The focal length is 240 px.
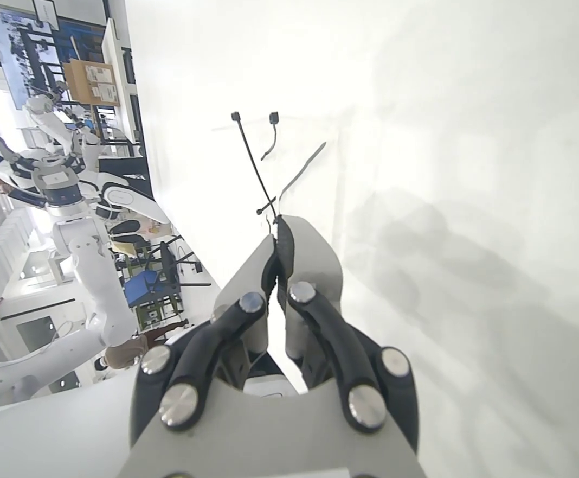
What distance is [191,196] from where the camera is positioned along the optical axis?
424 millimetres

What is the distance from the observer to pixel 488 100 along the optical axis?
0.260 ft

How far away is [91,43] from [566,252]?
17.233ft

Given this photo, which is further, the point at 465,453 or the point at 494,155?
the point at 465,453

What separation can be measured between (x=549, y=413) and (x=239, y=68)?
0.287 metres

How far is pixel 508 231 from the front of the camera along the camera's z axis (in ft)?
0.271

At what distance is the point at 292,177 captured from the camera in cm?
18.1

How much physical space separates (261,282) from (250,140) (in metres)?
0.169

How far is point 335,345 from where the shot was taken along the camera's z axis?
0.071m

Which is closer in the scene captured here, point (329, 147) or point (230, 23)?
point (329, 147)

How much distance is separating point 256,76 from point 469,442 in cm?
26.4

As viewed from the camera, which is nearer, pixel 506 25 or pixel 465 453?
pixel 506 25

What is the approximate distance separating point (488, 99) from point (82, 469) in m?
0.608

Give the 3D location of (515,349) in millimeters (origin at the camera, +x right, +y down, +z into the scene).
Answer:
(84, 40, 88)

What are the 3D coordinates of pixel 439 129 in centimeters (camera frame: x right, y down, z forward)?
(6.0, -4.4, 9.4)

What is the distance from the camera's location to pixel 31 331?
384.1 cm

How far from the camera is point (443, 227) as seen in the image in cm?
10.1

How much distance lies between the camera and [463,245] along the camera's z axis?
0.096m

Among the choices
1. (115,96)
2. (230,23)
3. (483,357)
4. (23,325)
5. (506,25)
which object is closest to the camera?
(506,25)

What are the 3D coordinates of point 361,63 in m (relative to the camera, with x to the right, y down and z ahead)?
(0.035, -0.086, 0.115)

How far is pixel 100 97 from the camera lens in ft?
4.833

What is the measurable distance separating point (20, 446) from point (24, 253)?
17.594 feet

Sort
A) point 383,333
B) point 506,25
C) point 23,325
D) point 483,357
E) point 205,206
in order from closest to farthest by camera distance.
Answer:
1. point 506,25
2. point 483,357
3. point 383,333
4. point 205,206
5. point 23,325
